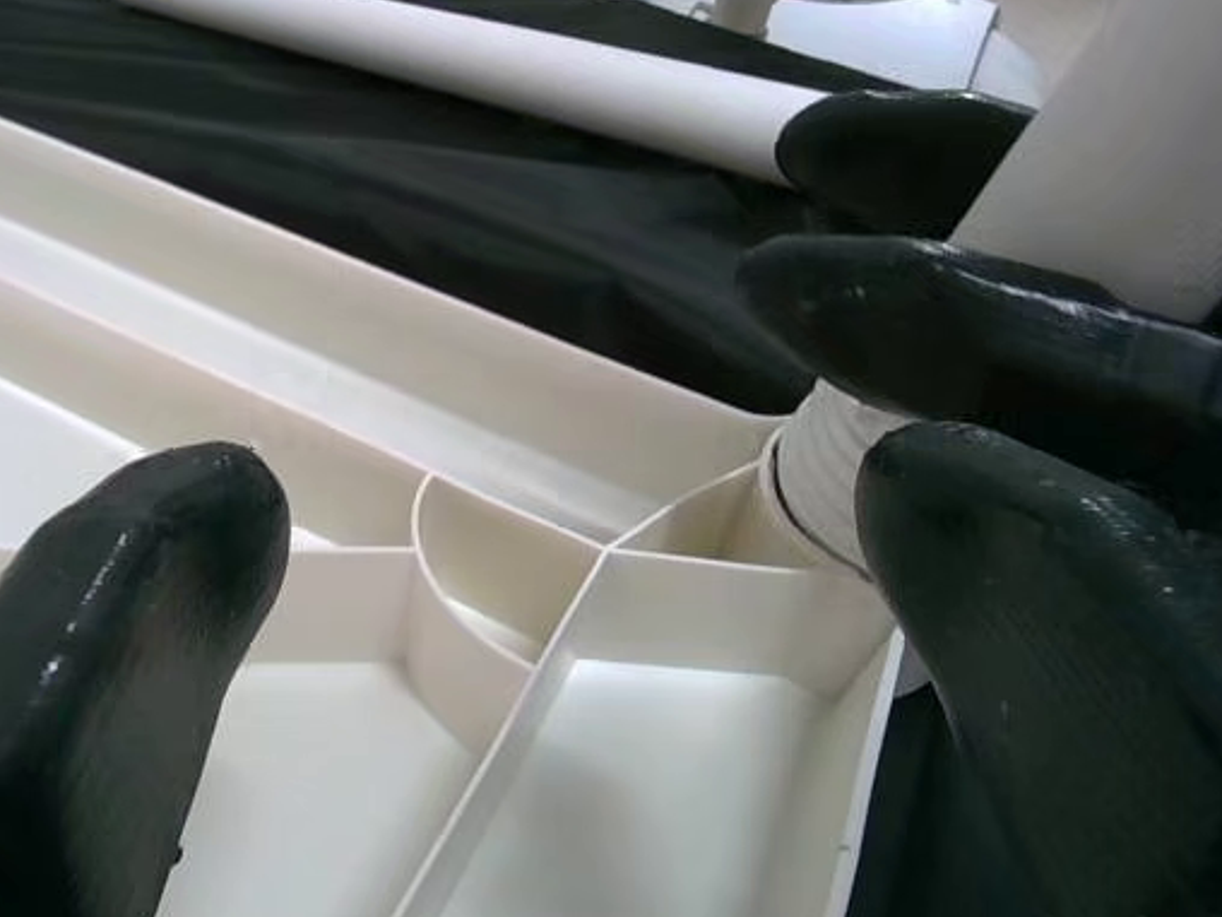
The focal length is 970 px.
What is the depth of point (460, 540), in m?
0.181
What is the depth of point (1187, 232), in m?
0.117
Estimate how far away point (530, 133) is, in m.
0.390
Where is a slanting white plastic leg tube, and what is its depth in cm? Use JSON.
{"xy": [698, 111], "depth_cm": 37.2}
